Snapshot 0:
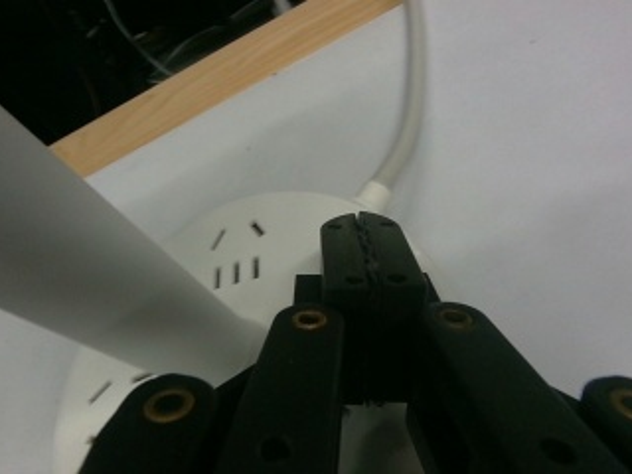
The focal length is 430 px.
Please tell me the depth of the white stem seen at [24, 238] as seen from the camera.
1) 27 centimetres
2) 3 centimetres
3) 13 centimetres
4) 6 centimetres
4)

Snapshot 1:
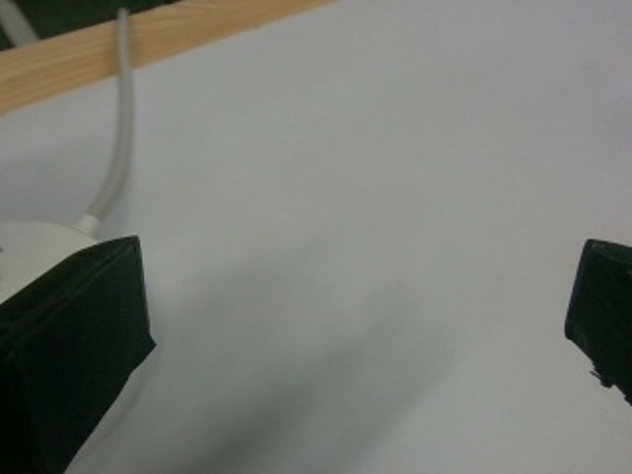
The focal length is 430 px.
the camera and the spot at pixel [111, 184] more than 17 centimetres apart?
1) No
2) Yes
2)

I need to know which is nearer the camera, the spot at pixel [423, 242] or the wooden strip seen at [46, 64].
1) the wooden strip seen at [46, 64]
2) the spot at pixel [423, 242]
2)

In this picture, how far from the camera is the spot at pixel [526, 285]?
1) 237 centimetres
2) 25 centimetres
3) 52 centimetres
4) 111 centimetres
2)

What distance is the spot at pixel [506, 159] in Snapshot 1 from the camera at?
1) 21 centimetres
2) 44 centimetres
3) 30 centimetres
3)

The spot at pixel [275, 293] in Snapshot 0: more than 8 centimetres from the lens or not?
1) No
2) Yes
2)

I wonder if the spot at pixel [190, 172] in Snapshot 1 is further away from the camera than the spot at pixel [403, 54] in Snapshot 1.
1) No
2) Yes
1)

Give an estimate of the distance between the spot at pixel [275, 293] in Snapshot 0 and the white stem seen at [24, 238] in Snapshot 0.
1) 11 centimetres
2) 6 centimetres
2)

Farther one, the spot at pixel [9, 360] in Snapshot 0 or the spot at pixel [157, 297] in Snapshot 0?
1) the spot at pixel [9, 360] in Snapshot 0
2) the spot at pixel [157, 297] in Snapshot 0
1)

